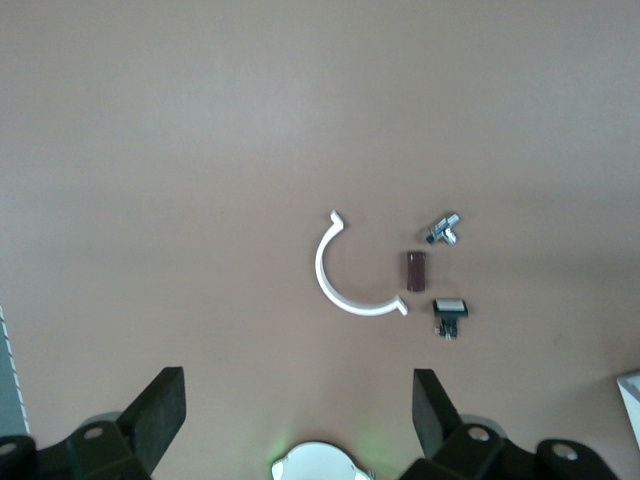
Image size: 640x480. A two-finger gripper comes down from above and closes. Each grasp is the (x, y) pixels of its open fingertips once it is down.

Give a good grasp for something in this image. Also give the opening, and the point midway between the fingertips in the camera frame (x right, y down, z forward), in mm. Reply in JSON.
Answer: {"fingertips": [[432, 322], [473, 310]], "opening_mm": 67, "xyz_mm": [210, 117, 628]}

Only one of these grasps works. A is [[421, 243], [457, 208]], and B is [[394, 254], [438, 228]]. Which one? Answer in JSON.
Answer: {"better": "A", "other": "finger_hits_object"}

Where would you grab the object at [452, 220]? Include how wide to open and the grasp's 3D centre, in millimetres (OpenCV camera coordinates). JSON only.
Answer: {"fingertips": [[419, 240], [464, 213]], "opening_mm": 78, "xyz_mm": [183, -26, 598]}

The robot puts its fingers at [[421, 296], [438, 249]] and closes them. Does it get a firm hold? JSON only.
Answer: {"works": false, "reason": "slips"}

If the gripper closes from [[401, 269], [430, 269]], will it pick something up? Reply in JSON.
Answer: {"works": true}

